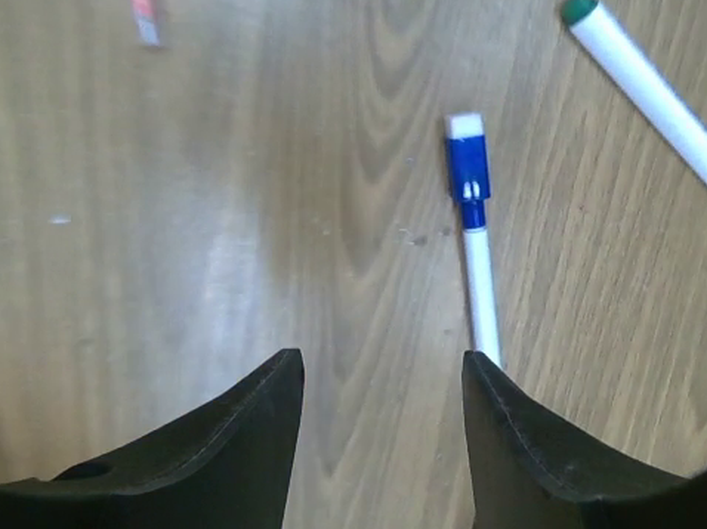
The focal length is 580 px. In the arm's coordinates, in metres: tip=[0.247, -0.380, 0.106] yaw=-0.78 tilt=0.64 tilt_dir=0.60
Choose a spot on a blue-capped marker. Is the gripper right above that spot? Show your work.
Blue-capped marker: pixel (463, 127)
Spot straight below the gripper: (362, 288)
Offset right in the picture ≈ 0.036 m
Offset up in the picture ≈ 0.059 m
Picture right, in the arm's axes = (cos(yaw), sin(yaw)) = (cos(-0.78), sin(-0.78)) = (0.711, -0.703)
Picture up, in the arm's axes = (-sin(yaw), cos(yaw)) = (0.703, 0.711)
Move = offset right × picture right + offset up × picture up = 0.036 × (0.711, -0.703) + 0.059 × (0.703, 0.711) = (0.067, 0.017) m
Target = tip + move = (0.247, -0.380) + (0.067, 0.017) = (0.314, -0.363) m
Length of the move = √(0.067² + 0.017²) = 0.069 m
Lined up (within 0.02 m)? 0.069 ≥ 0.02, so no
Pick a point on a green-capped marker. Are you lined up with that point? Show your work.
Green-capped marker: pixel (595, 27)
Spot straight below the gripper: (362, 288)
Offset right in the picture ≈ 0.082 m
Offset up in the picture ≈ 0.092 m
Picture right, in the arm's axes = (cos(yaw), sin(yaw)) = (cos(-0.78), sin(-0.78)) = (0.711, -0.703)
Picture up, in the arm's axes = (-sin(yaw), cos(yaw)) = (0.703, 0.711)
Move = offset right × picture right + offset up × picture up = 0.082 × (0.711, -0.703) + 0.092 × (0.703, 0.711) = (0.123, 0.008) m
Target = tip + move = (0.247, -0.380) + (0.123, 0.008) = (0.370, -0.372) m
Length of the move = √(0.123² + 0.008²) = 0.123 m
Lined up (within 0.02 m)? 0.123 ≥ 0.02, so no
